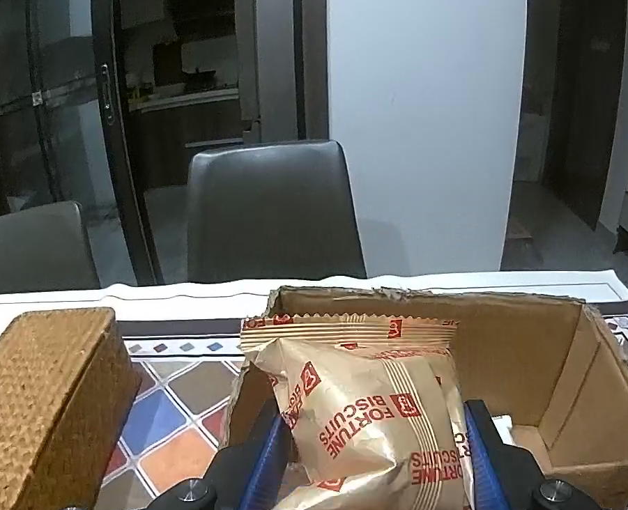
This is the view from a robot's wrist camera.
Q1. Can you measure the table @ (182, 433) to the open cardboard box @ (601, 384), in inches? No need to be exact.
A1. Best guess: 14 in.

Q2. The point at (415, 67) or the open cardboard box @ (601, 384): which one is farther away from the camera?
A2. That's the point at (415, 67).

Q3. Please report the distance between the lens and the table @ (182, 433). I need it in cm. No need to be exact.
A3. The table @ (182, 433) sits about 38 cm away.

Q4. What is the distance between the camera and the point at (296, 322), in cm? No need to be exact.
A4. It's roughly 11 cm from the lens.

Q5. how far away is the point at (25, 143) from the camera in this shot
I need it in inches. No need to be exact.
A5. Maybe 56 in.

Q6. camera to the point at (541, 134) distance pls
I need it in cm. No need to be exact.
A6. That's 304 cm.

